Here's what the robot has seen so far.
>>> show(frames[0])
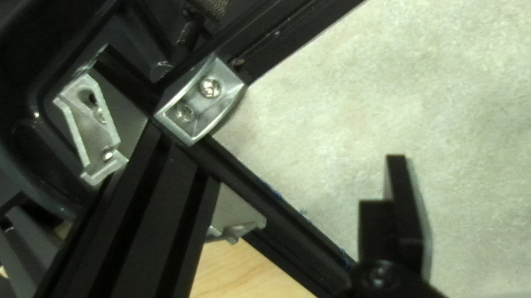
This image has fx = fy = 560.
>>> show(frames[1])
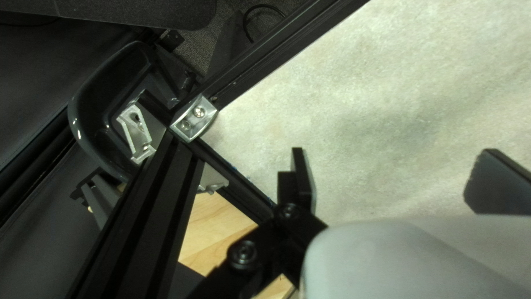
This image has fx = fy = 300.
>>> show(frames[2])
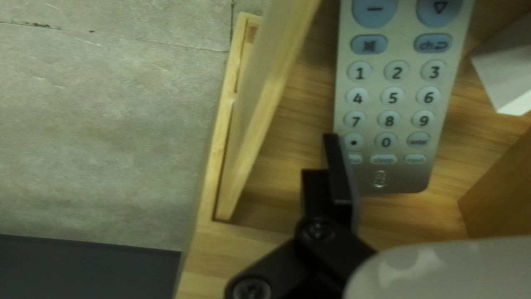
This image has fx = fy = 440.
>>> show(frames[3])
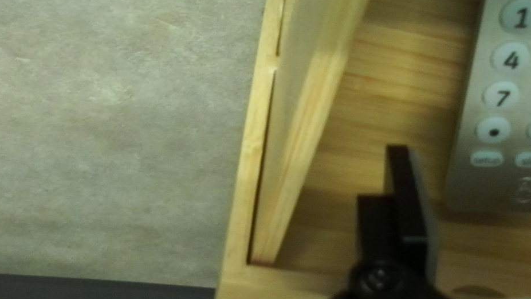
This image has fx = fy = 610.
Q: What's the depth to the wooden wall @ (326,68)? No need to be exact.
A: Somewhere near 11 cm.
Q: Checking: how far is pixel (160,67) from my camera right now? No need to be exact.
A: About 33 cm.
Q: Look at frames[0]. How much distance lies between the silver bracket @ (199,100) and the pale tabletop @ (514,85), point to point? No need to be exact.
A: 13 cm
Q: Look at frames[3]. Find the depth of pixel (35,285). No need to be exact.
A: 55 cm.
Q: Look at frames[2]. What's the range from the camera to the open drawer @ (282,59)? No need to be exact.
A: Its depth is about 13 cm.
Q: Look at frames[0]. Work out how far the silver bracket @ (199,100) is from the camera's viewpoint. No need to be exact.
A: Maybe 23 cm.
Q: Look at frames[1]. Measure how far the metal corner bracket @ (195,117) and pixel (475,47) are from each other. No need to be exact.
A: Around 20 cm.
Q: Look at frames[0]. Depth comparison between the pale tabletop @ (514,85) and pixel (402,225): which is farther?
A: That would be the pale tabletop @ (514,85).
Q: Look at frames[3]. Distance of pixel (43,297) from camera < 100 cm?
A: Yes
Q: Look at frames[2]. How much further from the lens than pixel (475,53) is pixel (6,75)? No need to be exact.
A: By about 15 cm.
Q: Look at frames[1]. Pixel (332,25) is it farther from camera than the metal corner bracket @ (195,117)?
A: No
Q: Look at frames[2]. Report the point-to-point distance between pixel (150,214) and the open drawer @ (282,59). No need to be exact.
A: ~39 cm
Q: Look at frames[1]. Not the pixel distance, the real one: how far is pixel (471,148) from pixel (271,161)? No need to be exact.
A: The distance is about 17 cm.
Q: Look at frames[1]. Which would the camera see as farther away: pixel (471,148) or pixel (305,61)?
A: Pixel (471,148) is more distant.
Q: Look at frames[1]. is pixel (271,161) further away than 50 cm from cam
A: No
